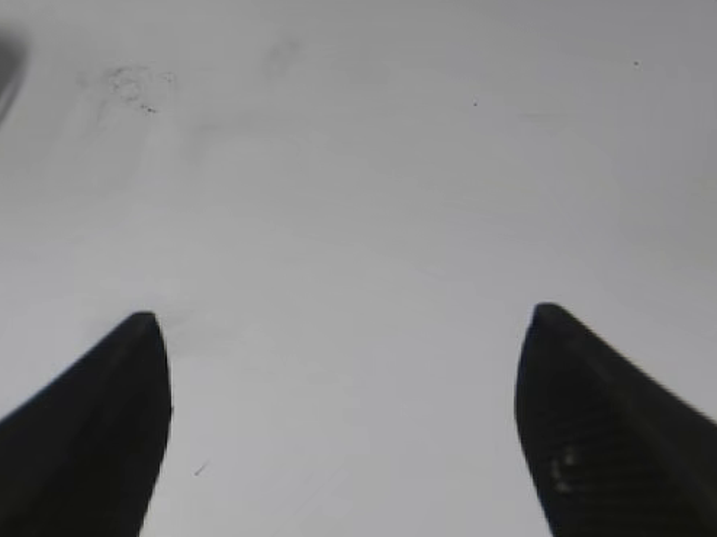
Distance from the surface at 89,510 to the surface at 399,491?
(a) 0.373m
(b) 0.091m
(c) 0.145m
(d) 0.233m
(d)
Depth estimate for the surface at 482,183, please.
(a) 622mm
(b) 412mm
(b)
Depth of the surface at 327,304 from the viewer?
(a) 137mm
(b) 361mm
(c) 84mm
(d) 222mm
(b)
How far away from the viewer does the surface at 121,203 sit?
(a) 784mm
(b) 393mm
(b)
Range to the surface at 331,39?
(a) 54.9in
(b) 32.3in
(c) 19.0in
(c)
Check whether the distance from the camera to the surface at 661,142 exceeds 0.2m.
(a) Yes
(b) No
(a)
